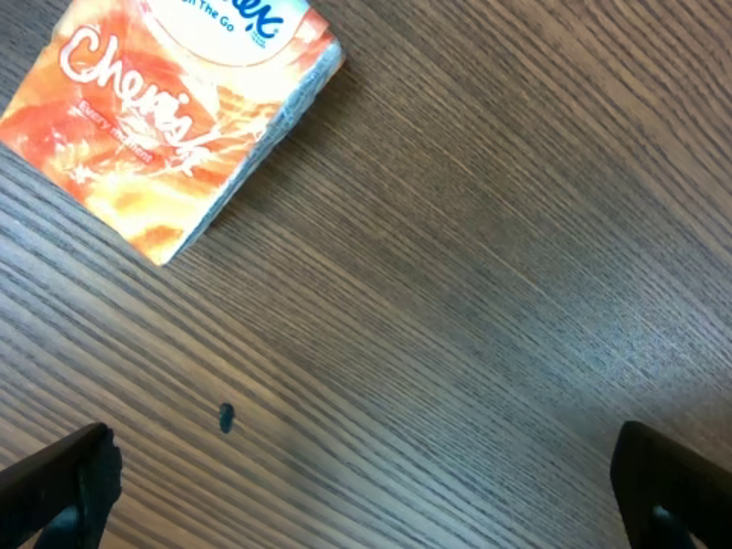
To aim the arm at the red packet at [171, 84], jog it 45 millimetres left and 62 millimetres up.
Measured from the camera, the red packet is 115 millimetres away.
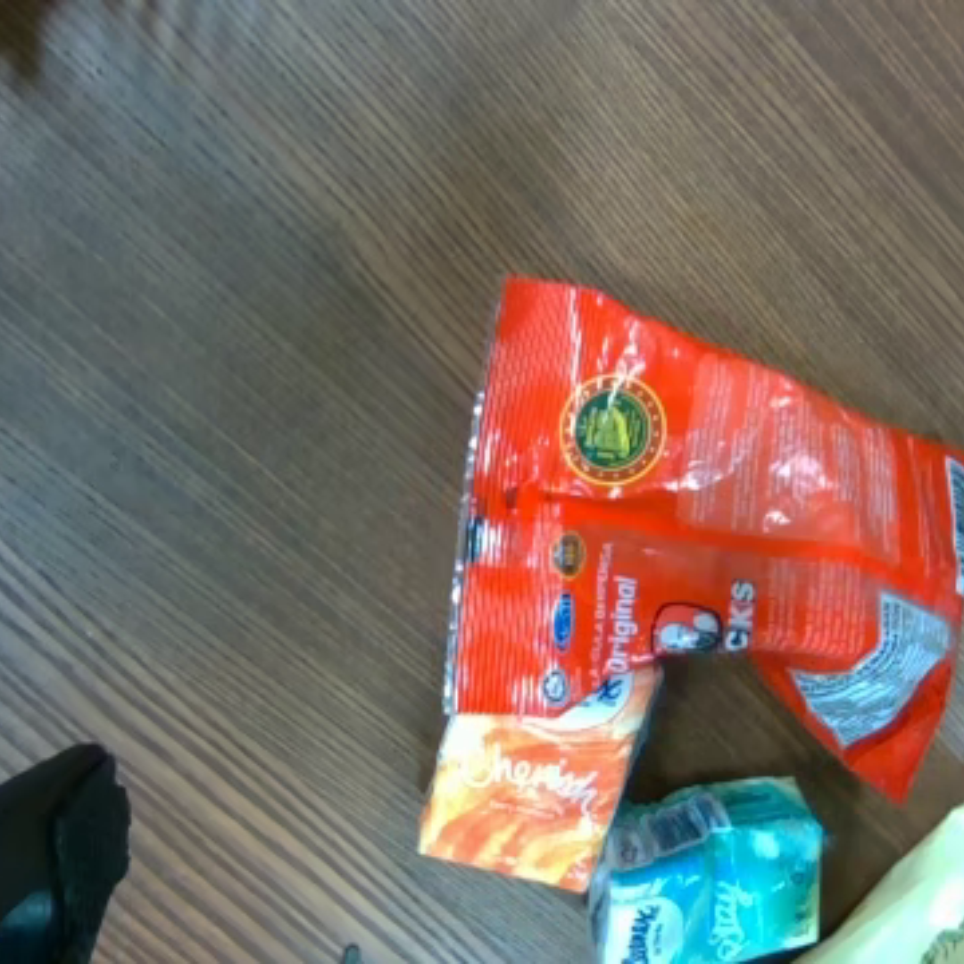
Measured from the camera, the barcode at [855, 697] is 222 millimetres away.
